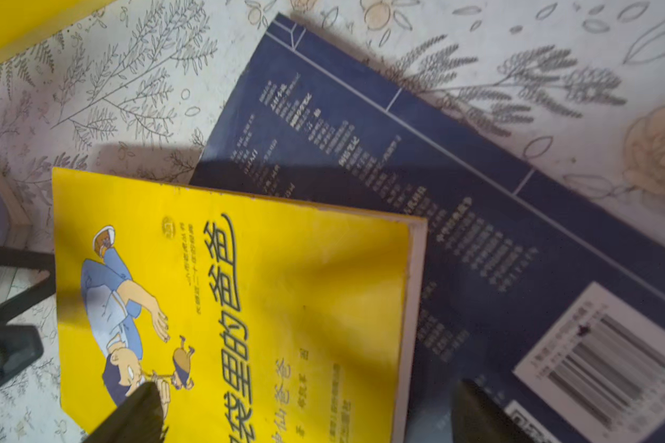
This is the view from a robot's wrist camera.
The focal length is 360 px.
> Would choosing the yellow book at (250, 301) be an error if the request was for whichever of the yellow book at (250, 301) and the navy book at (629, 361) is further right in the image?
Yes.
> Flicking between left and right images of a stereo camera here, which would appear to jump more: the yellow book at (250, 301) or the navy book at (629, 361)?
The navy book.
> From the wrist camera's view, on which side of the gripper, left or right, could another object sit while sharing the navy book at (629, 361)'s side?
Right.
